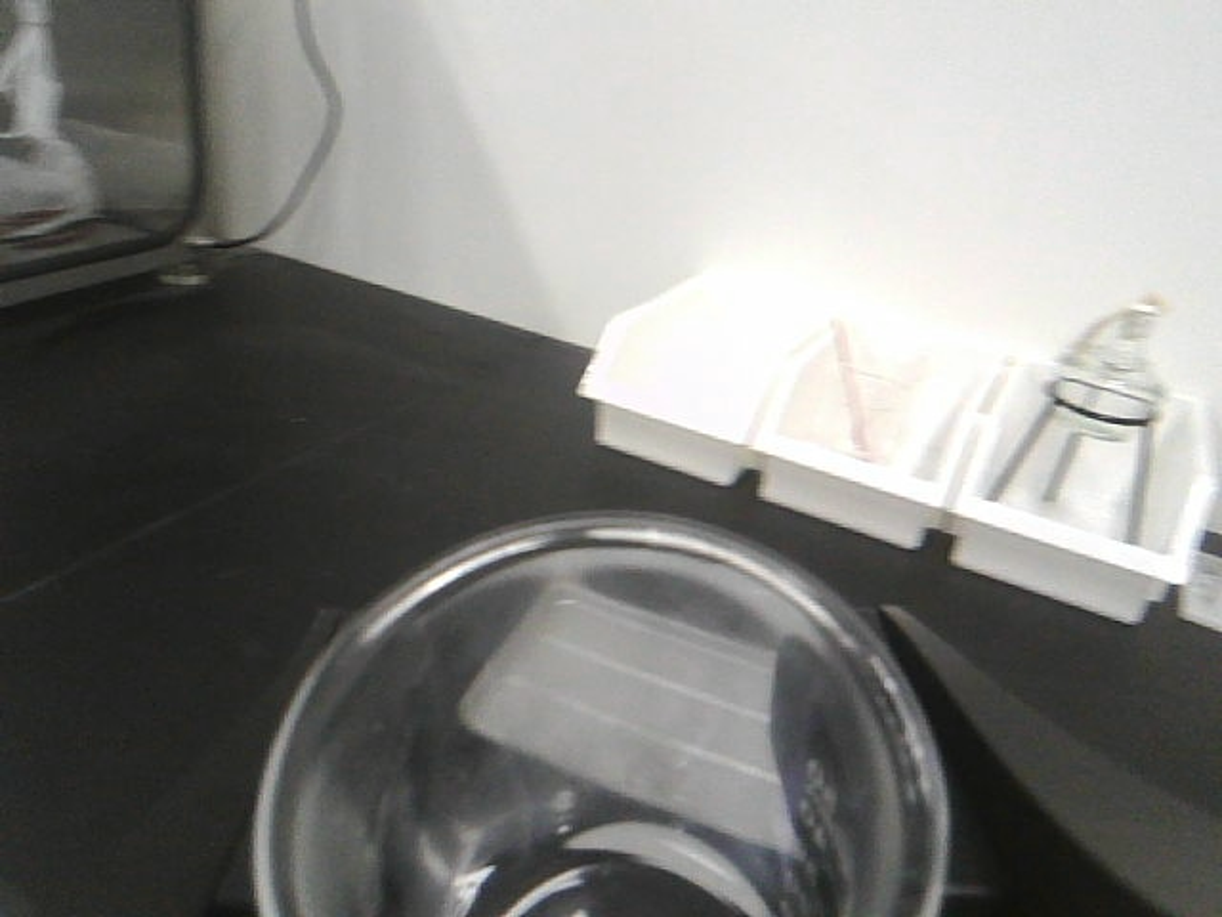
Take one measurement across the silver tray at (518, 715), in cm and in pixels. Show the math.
Physical size ~ 6.4 cm
Endpoints: (285, 715), (923, 715)
Size in pixels = 923 - 285 = 638 px
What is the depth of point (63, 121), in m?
0.947
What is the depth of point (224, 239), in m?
1.130
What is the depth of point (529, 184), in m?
1.046
